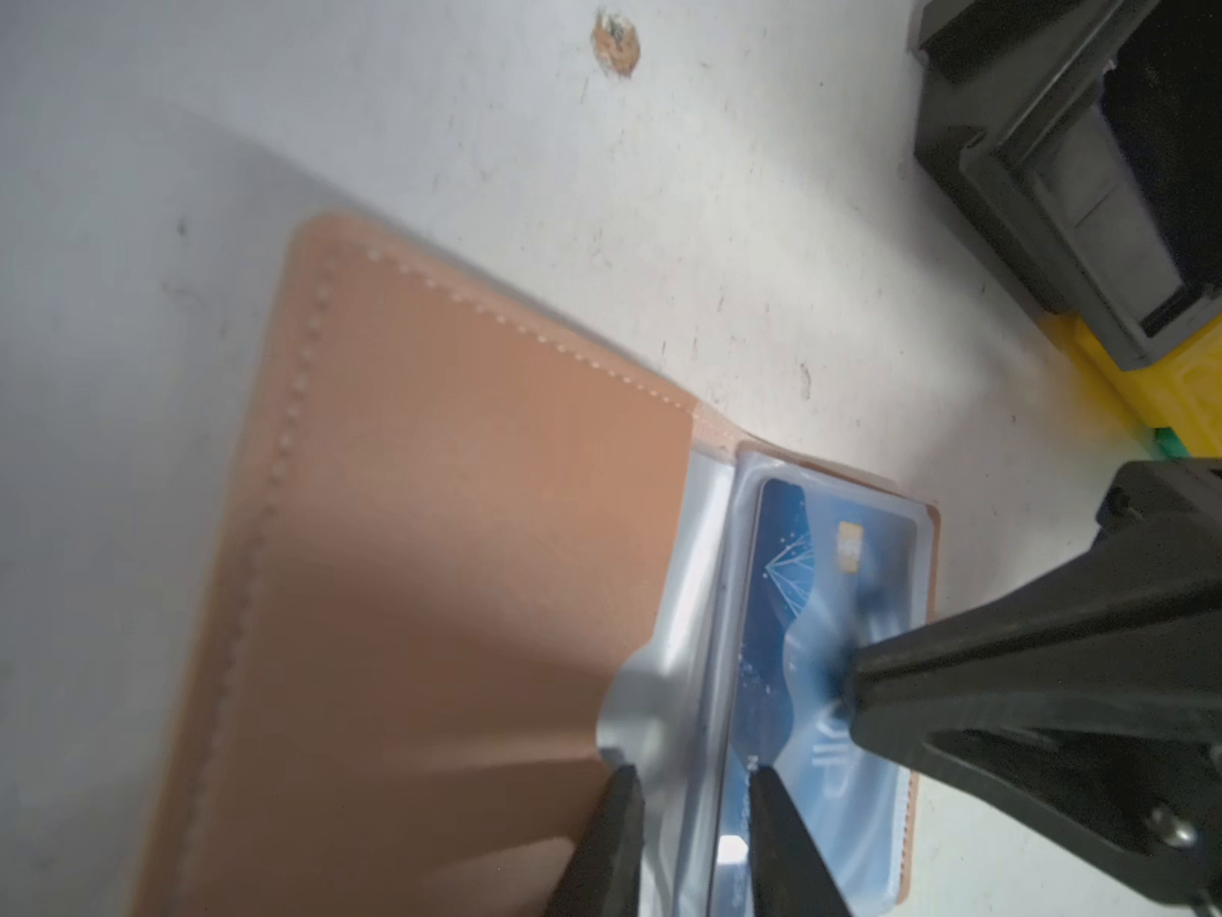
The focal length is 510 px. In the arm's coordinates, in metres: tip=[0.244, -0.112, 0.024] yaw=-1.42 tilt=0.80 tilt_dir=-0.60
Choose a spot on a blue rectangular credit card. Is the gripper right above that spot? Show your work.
Blue rectangular credit card: at (790, 605)
Going straight down, the gripper lands at: (638, 758)
Error right in the picture ~ 0.038 m
Error up in the picture ~ 0.027 m
Picture right, in the arm's axes = (cos(yaw), sin(yaw)) = (cos(-1.42), sin(-1.42)) = (0.150, -0.989)
Picture up, in the arm's axes = (-sin(yaw), cos(yaw)) = (0.989, 0.150)
Move = error right * picture right + error up * picture up = 0.038 * (0.150, -0.989) + 0.027 * (0.989, 0.150) = (0.032, -0.034) m
Goal = tip + move = (0.244, -0.112) + (0.032, -0.034) = (0.276, -0.146) m
Distance to move = sqrt(0.032**2 + (-0.034)**2) = 0.047 m
Lined up (within 0.02 m)? 0.047 >= 0.02, so no
